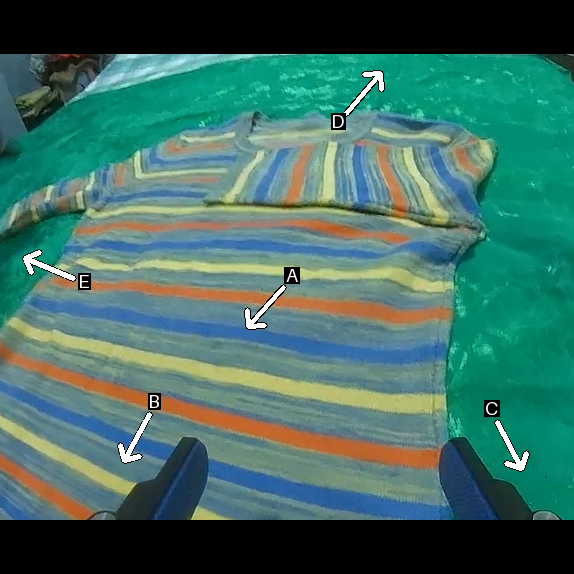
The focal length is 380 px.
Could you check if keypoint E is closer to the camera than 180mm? No.
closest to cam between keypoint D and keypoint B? Keypoint B is closer to the camera.
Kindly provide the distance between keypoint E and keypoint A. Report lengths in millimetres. About 331mm apart.
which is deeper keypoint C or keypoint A Farther: keypoint A
